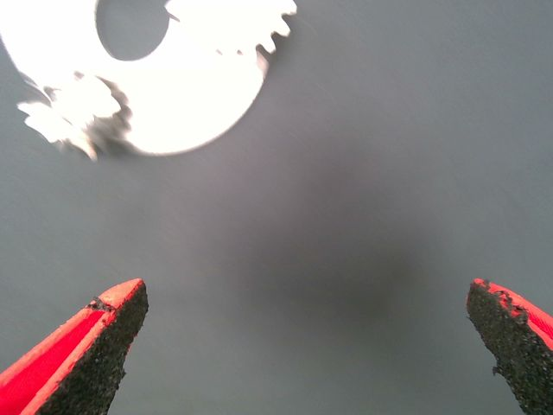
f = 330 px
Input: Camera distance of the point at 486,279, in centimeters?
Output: It's roughly 21 centimeters from the lens.
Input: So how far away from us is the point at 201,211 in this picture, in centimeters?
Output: The depth is 20 centimeters.
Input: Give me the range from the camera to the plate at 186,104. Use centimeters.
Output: 18 centimeters.
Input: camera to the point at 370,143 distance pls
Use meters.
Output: Depth: 0.19 meters.
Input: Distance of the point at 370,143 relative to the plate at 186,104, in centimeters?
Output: 11 centimeters
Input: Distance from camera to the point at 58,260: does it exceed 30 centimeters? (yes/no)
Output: no
